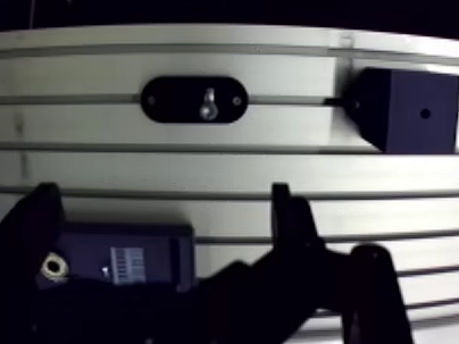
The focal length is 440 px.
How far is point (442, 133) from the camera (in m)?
0.374
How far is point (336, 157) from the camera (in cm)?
44.7
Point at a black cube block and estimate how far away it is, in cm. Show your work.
Location: (401, 102)
Edges: (398, 152), (403, 70)
Span in the image = √((403 - 398)² + (152 - 70)²) = 82 px
True span ≈ 7.3 cm
Depth = focal length · true span / span in the image = 440 · 7.3 / 82 = 39.2 cm
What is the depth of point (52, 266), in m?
0.445
